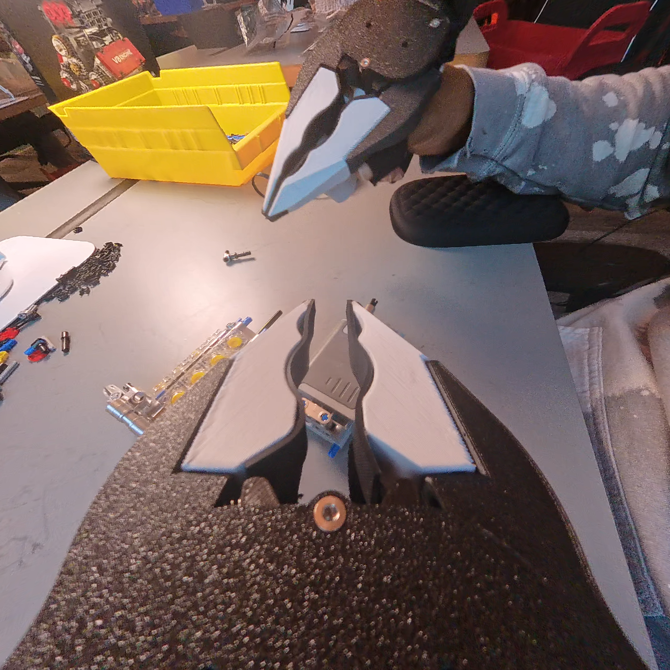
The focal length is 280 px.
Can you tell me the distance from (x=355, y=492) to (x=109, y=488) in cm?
13.8

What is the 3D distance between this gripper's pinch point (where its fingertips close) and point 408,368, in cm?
7.0

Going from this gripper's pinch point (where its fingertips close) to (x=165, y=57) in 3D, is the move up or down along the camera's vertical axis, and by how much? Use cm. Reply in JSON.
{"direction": "up", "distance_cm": 66.1}

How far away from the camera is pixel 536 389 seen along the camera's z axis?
0.197 meters

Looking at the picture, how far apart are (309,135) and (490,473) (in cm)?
22.1

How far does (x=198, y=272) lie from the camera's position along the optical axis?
0.312 m

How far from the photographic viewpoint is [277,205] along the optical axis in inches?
7.84

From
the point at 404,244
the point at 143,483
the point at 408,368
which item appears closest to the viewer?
the point at 143,483

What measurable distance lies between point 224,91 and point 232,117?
1.45 inches

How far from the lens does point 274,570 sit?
4.5 cm

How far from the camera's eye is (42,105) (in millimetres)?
1424

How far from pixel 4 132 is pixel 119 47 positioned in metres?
1.575

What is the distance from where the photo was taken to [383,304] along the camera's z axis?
259mm

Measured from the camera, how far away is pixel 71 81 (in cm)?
45.7

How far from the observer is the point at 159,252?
1.116 ft

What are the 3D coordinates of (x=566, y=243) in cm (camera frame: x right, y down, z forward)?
(33.5, -13.2, 40.6)

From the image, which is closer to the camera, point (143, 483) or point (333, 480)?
point (143, 483)

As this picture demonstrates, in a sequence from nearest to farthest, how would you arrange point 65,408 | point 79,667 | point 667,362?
point 79,667
point 667,362
point 65,408

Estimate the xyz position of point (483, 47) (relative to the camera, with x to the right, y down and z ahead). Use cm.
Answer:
(24.8, -47.9, 46.9)

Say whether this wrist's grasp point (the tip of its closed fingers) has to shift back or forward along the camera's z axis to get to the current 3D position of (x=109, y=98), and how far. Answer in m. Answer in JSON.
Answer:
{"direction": "forward", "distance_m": 0.318}

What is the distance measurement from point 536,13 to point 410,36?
1.308m

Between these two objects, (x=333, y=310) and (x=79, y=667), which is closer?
(x=79, y=667)

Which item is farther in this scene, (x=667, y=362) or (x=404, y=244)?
(x=404, y=244)

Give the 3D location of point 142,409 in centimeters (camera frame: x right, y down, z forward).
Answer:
(-11.3, 4.4, 16.5)

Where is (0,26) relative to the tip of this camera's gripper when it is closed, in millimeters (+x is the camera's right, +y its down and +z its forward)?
(-473, -421, 245)

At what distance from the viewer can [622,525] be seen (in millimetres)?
154

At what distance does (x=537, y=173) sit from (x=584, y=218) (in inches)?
68.69
